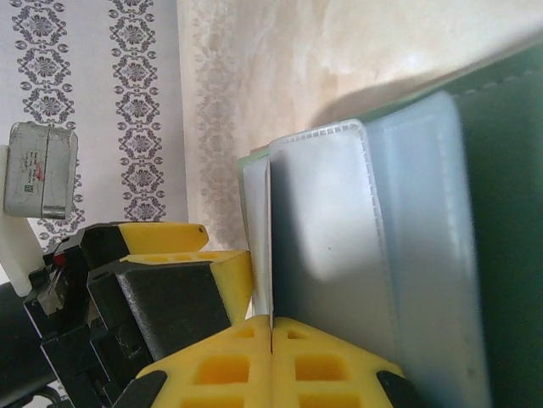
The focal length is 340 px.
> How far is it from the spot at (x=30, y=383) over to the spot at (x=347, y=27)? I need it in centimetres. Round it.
20 centimetres
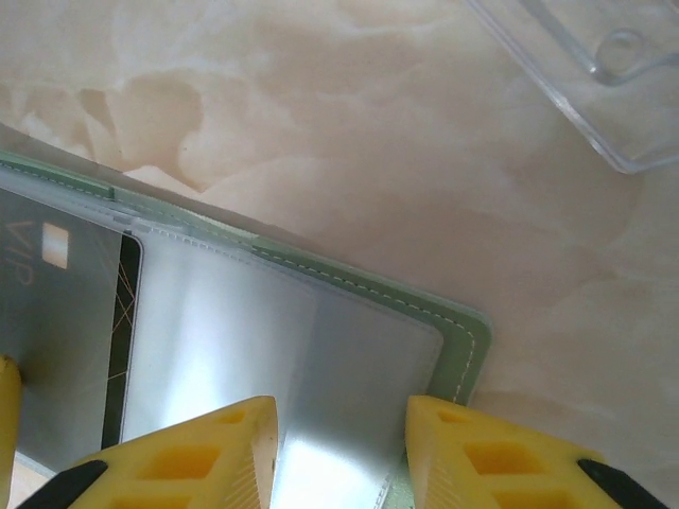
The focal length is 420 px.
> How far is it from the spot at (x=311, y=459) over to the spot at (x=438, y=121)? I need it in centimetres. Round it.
9 centimetres
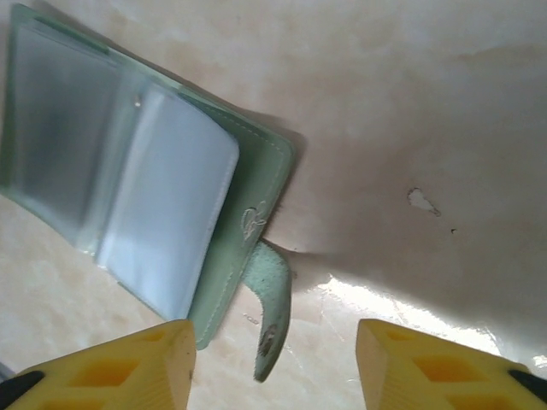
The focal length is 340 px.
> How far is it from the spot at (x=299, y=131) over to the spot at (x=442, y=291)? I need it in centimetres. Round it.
7 centimetres
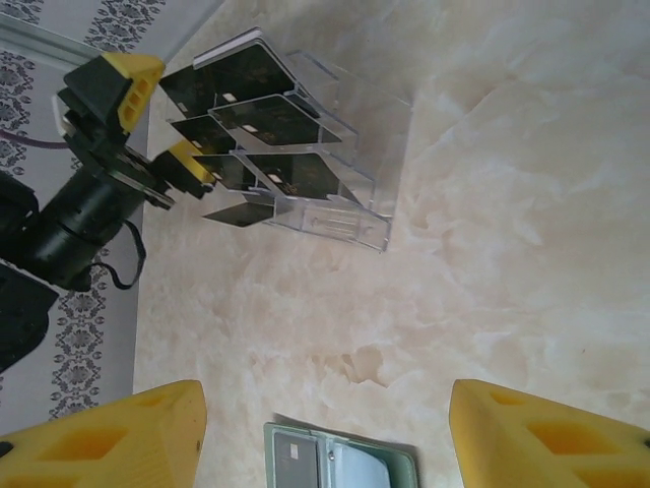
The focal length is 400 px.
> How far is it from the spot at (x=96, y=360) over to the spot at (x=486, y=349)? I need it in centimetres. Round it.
67 centimetres
